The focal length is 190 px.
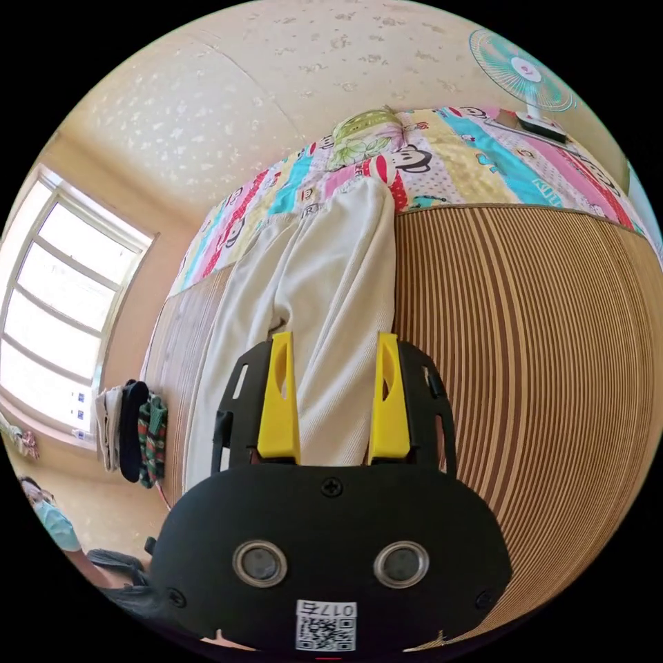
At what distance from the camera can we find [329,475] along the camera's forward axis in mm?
47

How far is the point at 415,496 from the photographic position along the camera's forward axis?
0.040 meters

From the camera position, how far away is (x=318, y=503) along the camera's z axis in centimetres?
4.0

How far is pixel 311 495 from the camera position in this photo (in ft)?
0.137

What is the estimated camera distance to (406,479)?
4.4cm

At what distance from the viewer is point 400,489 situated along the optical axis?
0.042 m

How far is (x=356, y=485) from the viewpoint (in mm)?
44

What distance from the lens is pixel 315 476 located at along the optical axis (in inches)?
1.81

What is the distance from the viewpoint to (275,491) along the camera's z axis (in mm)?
42
